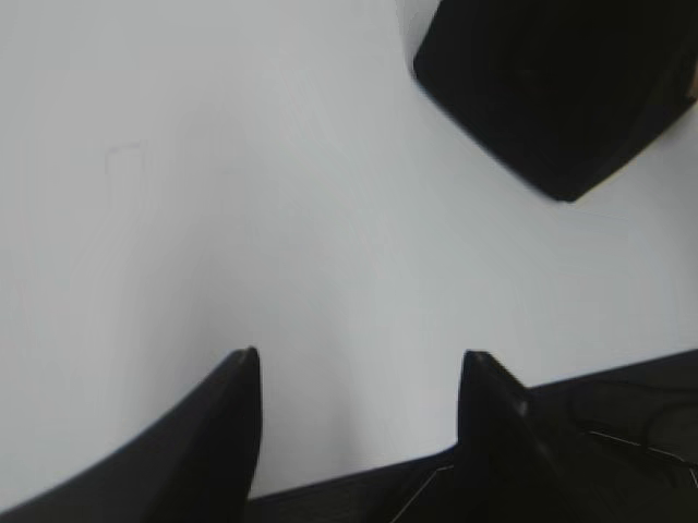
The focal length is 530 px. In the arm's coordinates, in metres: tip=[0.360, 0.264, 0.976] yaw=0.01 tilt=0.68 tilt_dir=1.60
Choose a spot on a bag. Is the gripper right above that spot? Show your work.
Bag: pixel (556, 87)
Going straight down, the gripper lands at: (361, 412)
Gap right in the image ~ 0.109 m
Gap up in the image ~ 0.174 m
Image right, in the arm's axes = (cos(yaw), sin(yaw)) = (cos(0.01), sin(0.01)) = (1.000, 0.010)
Image up, in the arm's axes = (-sin(yaw), cos(yaw)) = (-0.010, 1.000)
Move = gap right * image right + gap up * image up = 0.109 * (1.000, 0.010) + 0.174 * (-0.010, 1.000) = (0.107, 0.175) m
Target = tip + move = (0.360, 0.264) + (0.107, 0.175) = (0.467, 0.439) m
Distance to move = sqrt(0.107**2 + 0.175**2) = 0.205 m
Lined up (within 0.02 m)? 0.205 >= 0.02, so no
